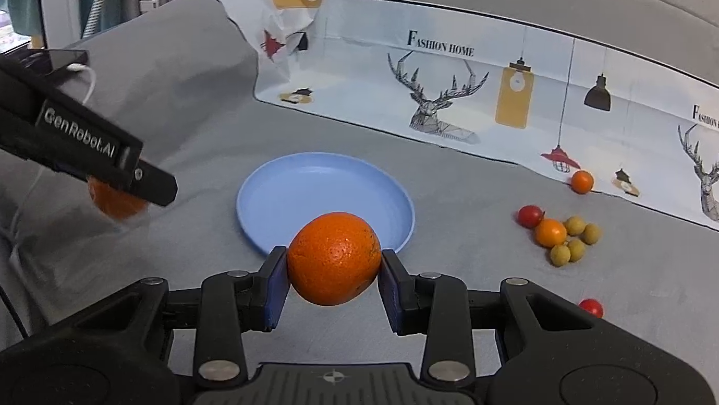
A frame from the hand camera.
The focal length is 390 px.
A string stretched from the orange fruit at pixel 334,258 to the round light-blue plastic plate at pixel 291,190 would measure 34.8 cm.
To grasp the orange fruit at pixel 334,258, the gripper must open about 3.3 cm.
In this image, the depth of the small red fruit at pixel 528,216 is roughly 45.1 cm.
